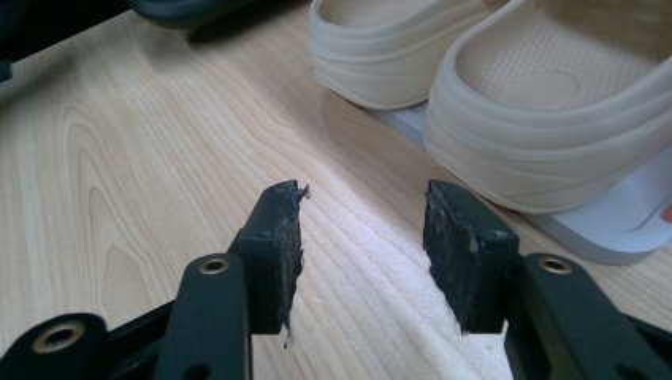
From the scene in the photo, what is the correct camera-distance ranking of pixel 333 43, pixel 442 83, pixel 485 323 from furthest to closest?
pixel 333 43 → pixel 442 83 → pixel 485 323

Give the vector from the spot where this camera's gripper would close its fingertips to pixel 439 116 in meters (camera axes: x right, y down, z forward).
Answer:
(0.036, -0.040, 0.034)

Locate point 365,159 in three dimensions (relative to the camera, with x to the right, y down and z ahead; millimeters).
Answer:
(18, -19, 205)

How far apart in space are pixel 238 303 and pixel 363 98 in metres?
0.159

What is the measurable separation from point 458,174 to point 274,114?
0.462 feet

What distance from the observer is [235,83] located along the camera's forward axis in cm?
27.4

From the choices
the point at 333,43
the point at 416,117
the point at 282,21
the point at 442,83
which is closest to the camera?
the point at 442,83

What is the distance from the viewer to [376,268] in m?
0.164

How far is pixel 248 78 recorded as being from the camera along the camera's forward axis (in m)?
0.275

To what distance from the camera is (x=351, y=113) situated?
0.755 ft

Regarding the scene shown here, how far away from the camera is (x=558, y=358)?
5.3 centimetres

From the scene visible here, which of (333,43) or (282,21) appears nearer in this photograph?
(333,43)

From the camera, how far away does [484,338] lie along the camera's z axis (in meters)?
0.139

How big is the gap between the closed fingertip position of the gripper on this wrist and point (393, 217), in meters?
0.070

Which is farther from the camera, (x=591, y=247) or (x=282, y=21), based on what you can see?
(x=282, y=21)

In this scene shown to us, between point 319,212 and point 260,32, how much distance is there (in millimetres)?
210

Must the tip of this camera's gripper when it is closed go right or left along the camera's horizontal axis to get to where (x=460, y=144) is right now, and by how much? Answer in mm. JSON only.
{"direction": "right", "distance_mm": 42}

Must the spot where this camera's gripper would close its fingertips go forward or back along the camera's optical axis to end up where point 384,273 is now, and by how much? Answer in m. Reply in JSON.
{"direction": "forward", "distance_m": 0.050}

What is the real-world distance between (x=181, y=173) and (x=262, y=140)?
0.187 ft

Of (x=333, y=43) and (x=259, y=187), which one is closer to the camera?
(x=333, y=43)

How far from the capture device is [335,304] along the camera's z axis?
15.8cm

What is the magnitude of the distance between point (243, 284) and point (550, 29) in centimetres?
19.5

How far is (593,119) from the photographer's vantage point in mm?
117

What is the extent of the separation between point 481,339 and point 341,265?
68 mm

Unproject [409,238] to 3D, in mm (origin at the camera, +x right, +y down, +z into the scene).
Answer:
(37, 23, 170)

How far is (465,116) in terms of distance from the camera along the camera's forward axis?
5.25 inches

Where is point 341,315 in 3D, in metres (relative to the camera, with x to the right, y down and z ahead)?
(0.003, 0.056, 0.154)
